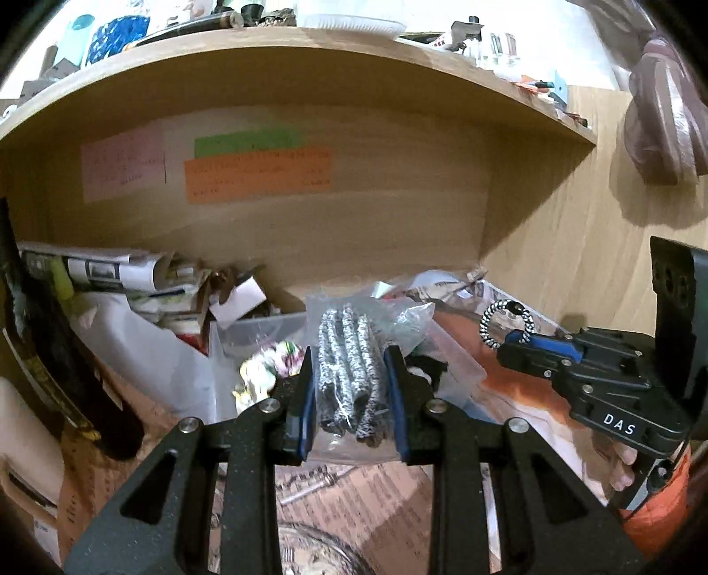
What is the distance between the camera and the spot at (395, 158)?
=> 38.2 cm
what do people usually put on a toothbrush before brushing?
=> toothpaste
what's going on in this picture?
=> a gripper is in front of a cluttered wooden shelf area with newspapers, a dark bottle and plastic bins, while another gripper marked das reaches in from the right.
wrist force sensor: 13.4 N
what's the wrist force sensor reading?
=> the wrist force sensor reads 13.4 N.
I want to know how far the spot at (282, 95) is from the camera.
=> 24.7 cm
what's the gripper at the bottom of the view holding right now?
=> a clear plastic bag with grey twisted things inside
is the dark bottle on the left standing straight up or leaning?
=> it's leaning over to one side.
